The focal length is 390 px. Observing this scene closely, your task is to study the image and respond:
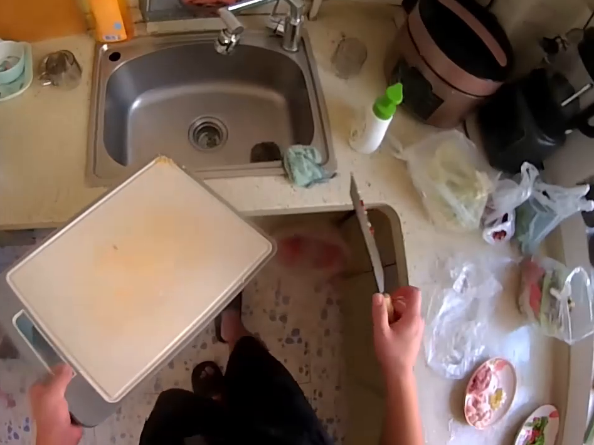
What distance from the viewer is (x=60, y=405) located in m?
0.41

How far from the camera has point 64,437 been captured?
1.293 ft

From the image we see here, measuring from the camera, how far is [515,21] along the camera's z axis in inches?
29.56

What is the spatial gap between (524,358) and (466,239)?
397mm

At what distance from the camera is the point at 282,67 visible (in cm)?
99.7

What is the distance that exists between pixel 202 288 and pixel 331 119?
522 mm

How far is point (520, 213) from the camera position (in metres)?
0.92

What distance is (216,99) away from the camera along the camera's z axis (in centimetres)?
104.0

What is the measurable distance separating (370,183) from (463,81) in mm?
321

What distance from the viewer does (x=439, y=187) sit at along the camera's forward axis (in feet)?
2.79

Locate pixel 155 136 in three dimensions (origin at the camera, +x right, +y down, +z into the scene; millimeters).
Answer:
(-396, -246, 1026)

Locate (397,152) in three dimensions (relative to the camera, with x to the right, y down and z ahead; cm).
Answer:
(24.3, -15.8, 89.0)

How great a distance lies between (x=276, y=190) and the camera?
83.2 centimetres

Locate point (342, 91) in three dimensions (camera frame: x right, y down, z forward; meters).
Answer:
(0.125, -0.319, 0.927)

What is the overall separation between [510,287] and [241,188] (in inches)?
29.05

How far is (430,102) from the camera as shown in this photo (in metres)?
0.85
